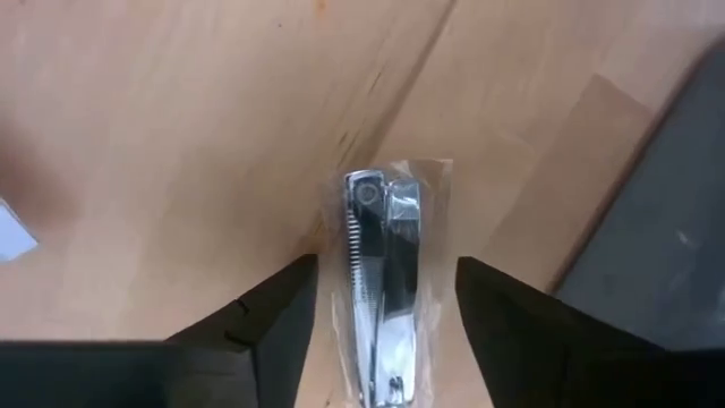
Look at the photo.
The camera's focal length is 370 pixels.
What is the true 3D distance from point (431, 348) to point (94, 167)?
=> 11.4 centimeters.
Depth to point (343, 18), please.
=> 9.2 centimeters.
how far is it point (418, 348) to point (380, 372)
=> 1.8 centimeters.
Depth comparison between point (373, 178) and point (431, 348): which is farther?
=> Point (431, 348).
